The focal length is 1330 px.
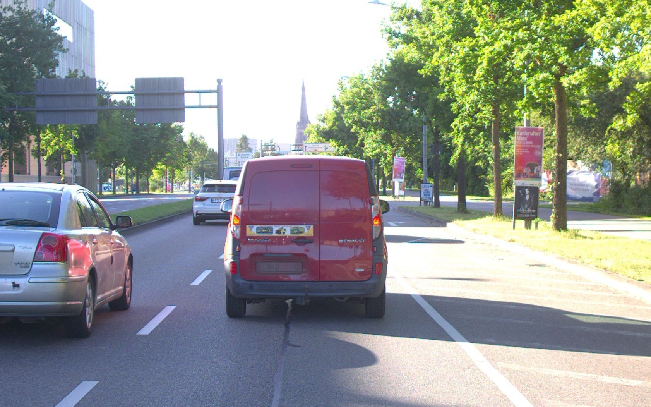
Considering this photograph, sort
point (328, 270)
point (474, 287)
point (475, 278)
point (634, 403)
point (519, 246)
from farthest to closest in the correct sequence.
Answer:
point (519, 246) > point (475, 278) > point (474, 287) > point (328, 270) > point (634, 403)

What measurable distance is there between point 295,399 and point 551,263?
15.5m

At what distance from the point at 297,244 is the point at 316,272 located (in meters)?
0.34

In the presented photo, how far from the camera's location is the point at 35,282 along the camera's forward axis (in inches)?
434

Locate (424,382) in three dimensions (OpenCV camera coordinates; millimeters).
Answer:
(754, 1355, 10125)

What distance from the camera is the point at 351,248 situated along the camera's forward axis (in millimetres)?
13494

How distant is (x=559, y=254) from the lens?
2453cm

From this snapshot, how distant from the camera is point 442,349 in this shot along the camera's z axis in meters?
12.2

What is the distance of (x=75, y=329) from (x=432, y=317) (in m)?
4.60

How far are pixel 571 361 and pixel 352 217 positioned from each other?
10.0ft

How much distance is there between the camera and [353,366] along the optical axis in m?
10.8

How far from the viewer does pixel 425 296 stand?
1731cm

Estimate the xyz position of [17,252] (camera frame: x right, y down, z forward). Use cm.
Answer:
(-255, 41, 1099)

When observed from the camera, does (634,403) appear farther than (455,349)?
No

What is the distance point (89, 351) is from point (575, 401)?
4526 mm

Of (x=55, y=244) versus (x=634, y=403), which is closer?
(x=634, y=403)

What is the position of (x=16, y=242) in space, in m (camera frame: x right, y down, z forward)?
(-2.58, 0.33, 11.07)

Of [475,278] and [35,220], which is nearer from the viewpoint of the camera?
[35,220]

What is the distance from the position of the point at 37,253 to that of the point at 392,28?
132 feet

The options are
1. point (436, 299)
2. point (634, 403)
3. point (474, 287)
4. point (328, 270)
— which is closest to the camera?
point (634, 403)

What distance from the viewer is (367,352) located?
1170 centimetres

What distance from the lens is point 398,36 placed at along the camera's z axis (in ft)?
166

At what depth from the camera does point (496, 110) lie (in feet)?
135
